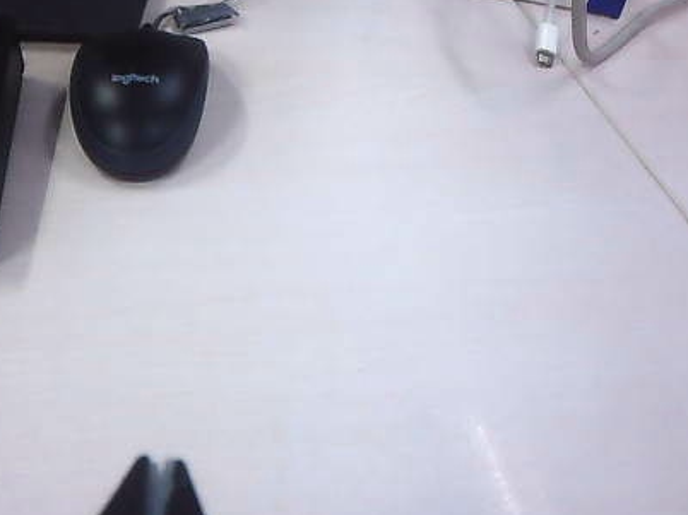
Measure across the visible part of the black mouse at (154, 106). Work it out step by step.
Actual span ~ 5.6 cm
Endpoints: (71, 90), (200, 116)
Span in pixels = sqrt((200 - 71)**2 + (116 - 90)**2) = 132 px
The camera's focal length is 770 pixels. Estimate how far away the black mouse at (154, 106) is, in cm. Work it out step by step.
Distance = focal length * actual span / span in pixels = 770 * 5.6 / 132 = 32.7 cm
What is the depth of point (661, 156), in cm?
35.7
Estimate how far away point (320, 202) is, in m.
0.32
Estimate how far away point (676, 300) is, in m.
0.29
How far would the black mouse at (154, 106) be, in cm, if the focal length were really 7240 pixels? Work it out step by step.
Distance = focal length * actual span / span in pixels = 7240 * 5.6 / 132 = 307.2 cm
